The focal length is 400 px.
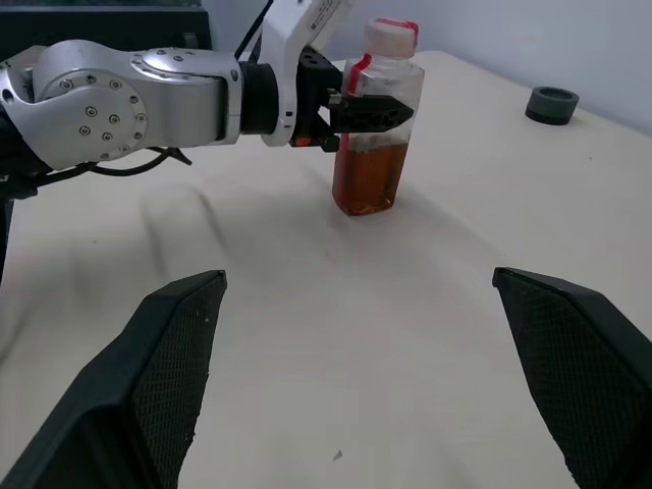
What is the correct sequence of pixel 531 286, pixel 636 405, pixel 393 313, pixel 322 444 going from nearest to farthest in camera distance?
pixel 636 405 < pixel 531 286 < pixel 322 444 < pixel 393 313

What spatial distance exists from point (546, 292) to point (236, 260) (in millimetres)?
271

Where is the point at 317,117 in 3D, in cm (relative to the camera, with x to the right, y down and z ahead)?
(-0.3, -9.7, 30.4)

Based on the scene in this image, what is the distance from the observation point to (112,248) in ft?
1.10

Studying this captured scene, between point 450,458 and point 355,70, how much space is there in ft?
0.87

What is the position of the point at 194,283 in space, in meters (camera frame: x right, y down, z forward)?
(-0.028, 0.008, 0.087)

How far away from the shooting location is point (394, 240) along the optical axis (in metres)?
0.35

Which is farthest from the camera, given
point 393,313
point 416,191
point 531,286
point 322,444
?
point 416,191

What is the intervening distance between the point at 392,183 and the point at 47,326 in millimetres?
296

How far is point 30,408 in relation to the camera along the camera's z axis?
22.8 centimetres

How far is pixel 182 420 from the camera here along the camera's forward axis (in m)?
0.07

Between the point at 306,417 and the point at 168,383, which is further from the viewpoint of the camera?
the point at 306,417

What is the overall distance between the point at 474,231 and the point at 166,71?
28.2cm

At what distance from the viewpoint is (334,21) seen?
0.28 meters

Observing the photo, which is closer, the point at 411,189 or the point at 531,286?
the point at 531,286

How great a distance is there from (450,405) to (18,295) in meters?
0.31

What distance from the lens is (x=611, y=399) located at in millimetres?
63

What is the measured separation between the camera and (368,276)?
319 mm

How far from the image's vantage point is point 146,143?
266mm

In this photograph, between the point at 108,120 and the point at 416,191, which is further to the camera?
the point at 416,191

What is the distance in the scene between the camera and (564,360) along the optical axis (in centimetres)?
7.4

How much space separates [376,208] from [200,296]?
311 millimetres

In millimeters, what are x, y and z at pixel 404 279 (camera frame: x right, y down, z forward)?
(66, 27, 317)
